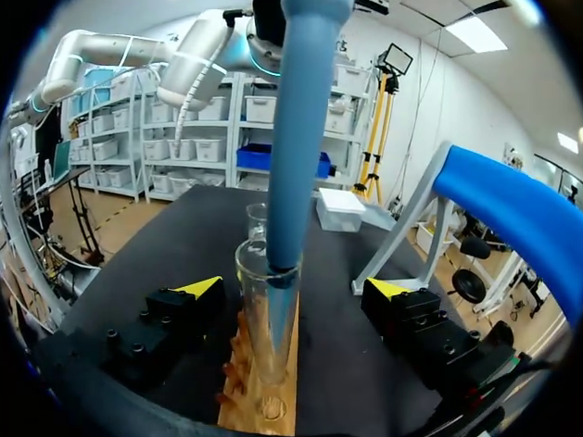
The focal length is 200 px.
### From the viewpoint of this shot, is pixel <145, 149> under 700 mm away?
no

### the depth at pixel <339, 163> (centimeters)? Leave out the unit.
217.5

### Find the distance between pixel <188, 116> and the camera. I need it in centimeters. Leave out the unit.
157.5

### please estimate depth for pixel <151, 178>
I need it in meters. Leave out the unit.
1.937

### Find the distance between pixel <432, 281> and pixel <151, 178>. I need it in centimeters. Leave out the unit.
267.6

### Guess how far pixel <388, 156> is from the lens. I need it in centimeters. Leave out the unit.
211.4

